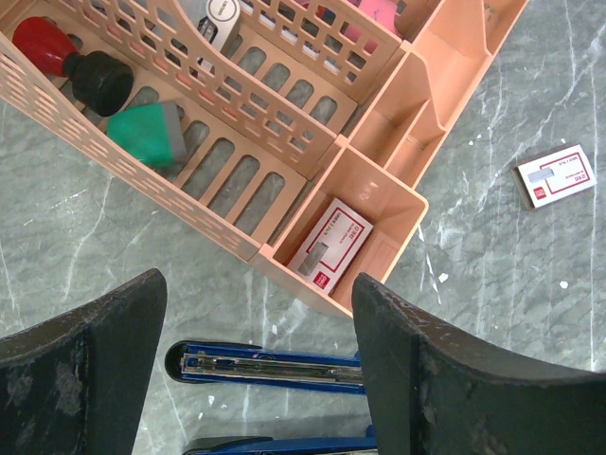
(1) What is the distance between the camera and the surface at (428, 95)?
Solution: About 0.290 m from the camera.
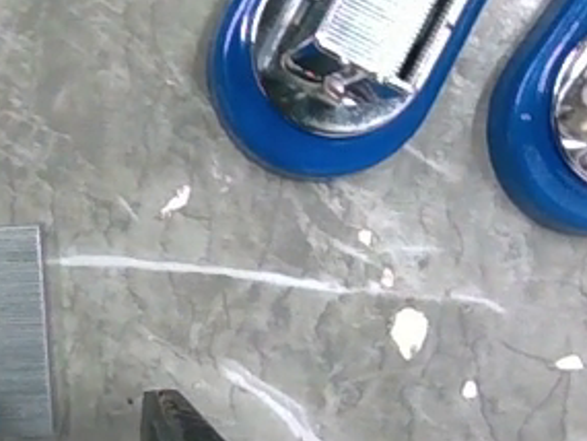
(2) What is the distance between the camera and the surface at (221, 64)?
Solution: About 0.148 m from the camera.
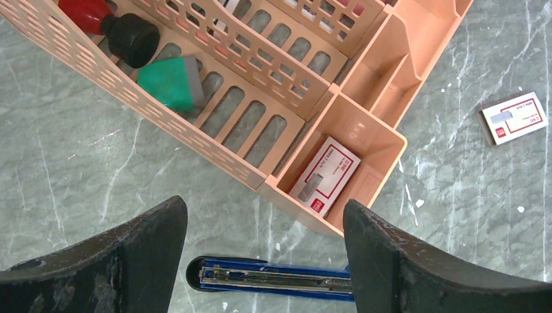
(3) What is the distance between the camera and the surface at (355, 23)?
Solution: About 0.296 m from the camera.
